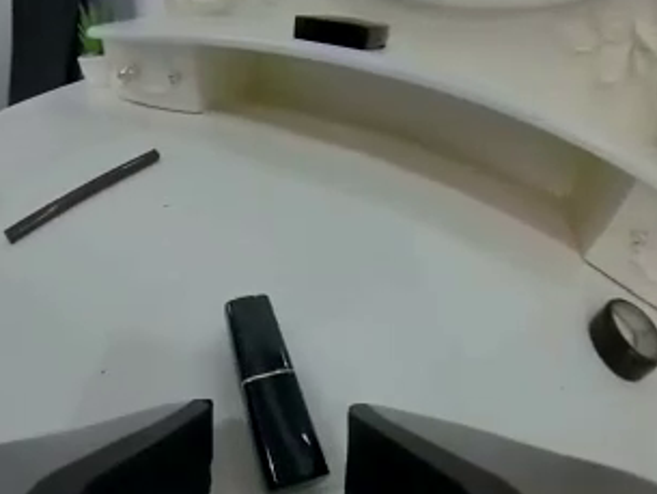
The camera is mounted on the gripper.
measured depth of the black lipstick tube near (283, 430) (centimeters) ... 10.0
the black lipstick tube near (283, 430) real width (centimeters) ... 2.0
